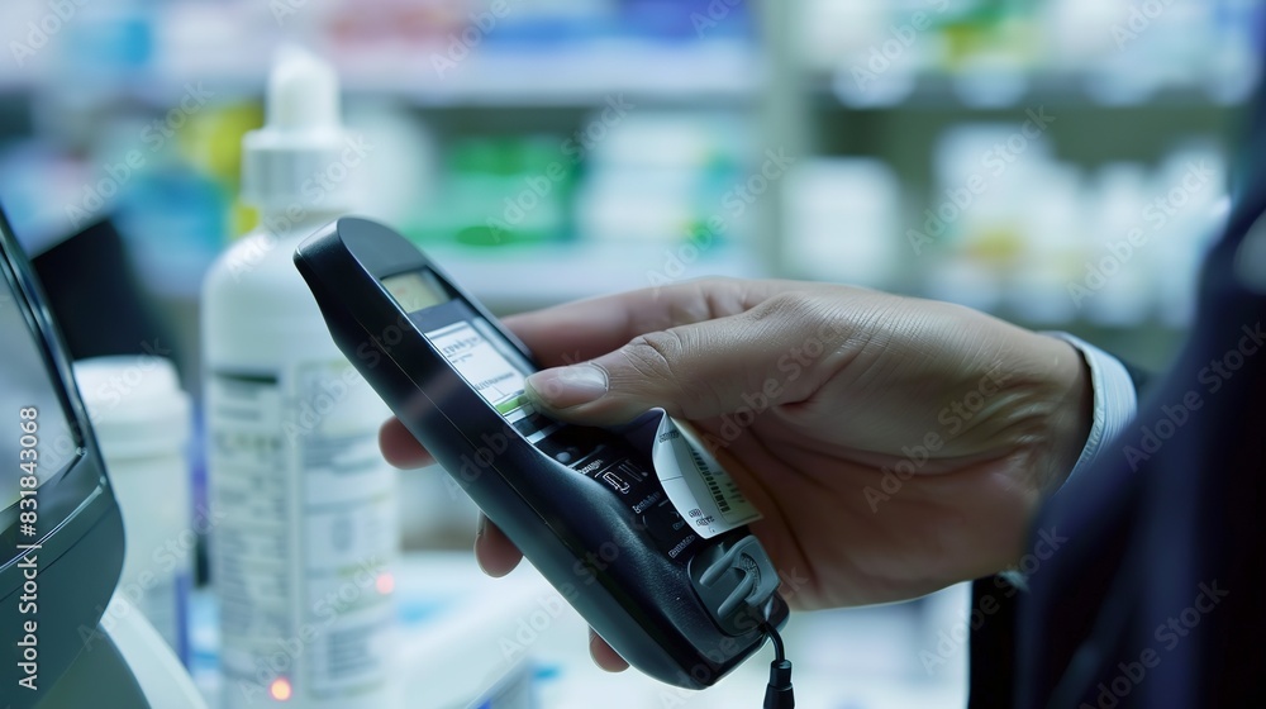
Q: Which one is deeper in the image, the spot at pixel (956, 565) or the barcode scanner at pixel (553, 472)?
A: The spot at pixel (956, 565).
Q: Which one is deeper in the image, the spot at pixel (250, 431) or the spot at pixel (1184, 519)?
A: The spot at pixel (250, 431).
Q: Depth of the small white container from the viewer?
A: 54.1 centimetres.
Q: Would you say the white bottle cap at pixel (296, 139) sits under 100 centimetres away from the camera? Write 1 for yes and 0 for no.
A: 1
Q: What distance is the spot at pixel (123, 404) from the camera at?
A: 53.0 centimetres.
